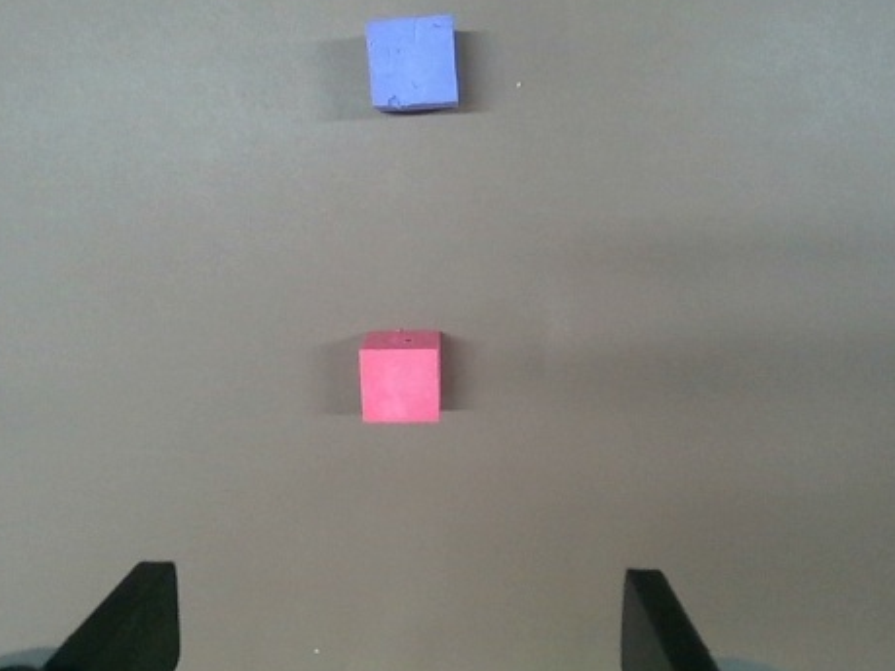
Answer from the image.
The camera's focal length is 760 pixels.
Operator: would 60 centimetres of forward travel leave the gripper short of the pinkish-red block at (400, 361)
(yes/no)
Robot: No.
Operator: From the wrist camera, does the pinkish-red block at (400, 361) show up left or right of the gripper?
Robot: From what I can see, left.
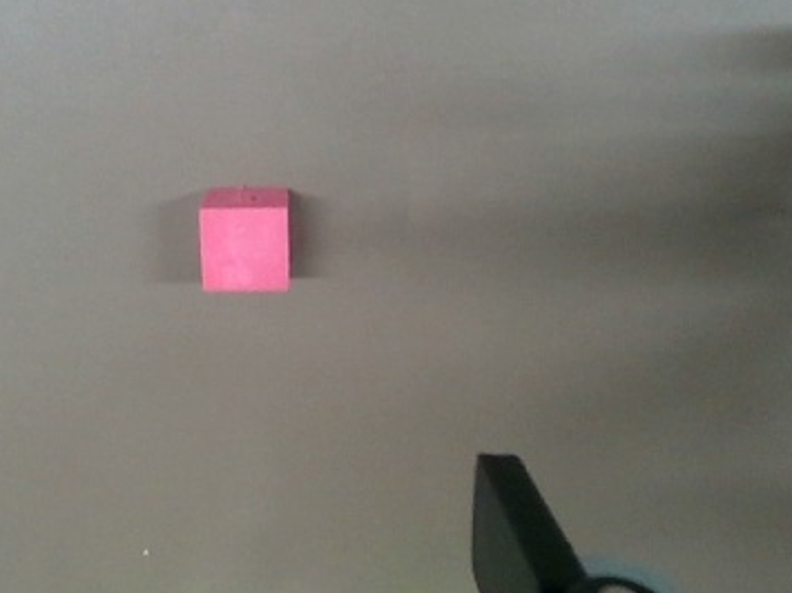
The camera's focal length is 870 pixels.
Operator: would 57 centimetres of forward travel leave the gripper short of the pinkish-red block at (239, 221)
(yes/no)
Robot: No.
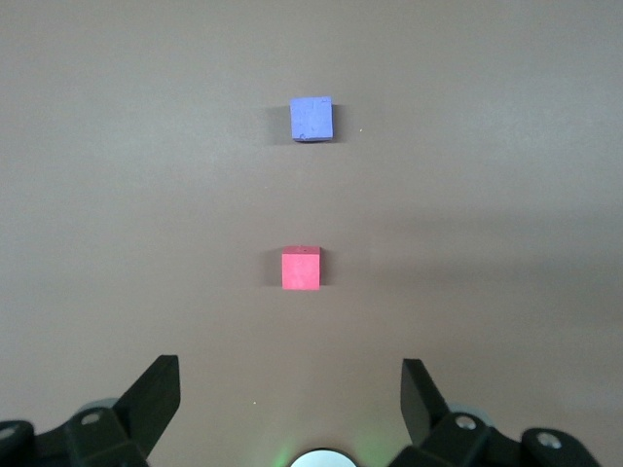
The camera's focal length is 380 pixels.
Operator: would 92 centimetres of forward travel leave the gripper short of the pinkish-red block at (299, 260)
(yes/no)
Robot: No.
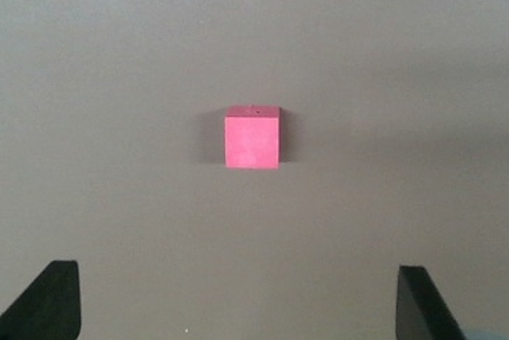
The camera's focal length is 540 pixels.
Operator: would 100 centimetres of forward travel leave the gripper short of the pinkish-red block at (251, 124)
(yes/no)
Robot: No.
